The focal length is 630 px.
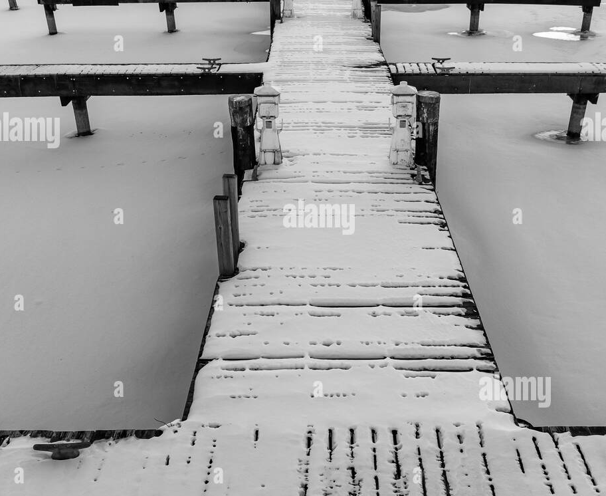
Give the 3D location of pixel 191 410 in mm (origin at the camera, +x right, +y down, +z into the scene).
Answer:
(-621, 902, 3492)

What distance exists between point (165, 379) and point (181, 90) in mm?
4383

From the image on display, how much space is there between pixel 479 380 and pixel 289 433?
116 centimetres

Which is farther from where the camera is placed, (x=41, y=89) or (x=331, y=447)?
(x=41, y=89)

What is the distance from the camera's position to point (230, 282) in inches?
177

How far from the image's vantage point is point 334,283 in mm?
4418

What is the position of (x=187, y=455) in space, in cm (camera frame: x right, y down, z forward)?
(-59, 106, 321)

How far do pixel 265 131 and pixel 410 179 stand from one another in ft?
4.80

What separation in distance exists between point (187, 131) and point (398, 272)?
5.55 meters

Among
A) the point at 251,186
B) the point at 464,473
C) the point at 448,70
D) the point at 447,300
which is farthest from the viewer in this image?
the point at 448,70

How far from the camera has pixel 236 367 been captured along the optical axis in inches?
148

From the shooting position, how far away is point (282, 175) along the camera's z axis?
19.5 feet

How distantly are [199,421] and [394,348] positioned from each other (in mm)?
1251

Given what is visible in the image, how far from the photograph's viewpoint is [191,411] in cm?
349

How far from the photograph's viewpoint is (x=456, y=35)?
45.7 feet

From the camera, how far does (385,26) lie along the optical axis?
14695 mm

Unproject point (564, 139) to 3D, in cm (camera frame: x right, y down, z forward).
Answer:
(366, -151, 867)

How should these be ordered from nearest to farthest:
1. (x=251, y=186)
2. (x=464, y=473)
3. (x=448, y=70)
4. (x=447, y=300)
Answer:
(x=464, y=473), (x=447, y=300), (x=251, y=186), (x=448, y=70)

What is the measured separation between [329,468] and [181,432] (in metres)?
0.83

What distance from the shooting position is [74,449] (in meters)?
3.20

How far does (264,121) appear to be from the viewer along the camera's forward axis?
5.98 meters

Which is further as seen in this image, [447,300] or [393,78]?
[393,78]

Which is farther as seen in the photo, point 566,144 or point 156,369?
point 566,144
